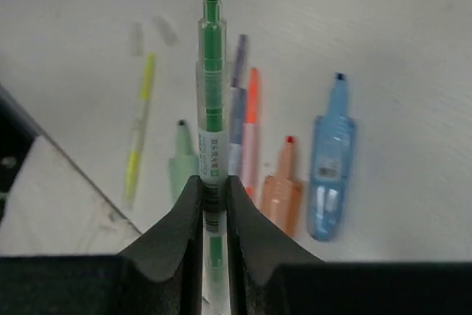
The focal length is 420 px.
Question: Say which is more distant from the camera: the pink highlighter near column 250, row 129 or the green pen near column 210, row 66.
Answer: It would be the pink highlighter.

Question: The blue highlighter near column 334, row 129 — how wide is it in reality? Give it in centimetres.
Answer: I'd put it at 2.7 cm.

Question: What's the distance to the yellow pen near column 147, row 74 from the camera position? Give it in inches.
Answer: Roughly 15.2 in from the viewpoint.

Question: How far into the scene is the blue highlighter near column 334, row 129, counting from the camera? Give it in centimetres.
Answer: Somewhere near 27.8 cm.

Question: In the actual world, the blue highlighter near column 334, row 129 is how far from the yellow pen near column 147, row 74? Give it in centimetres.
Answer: It comes to 18.7 cm.

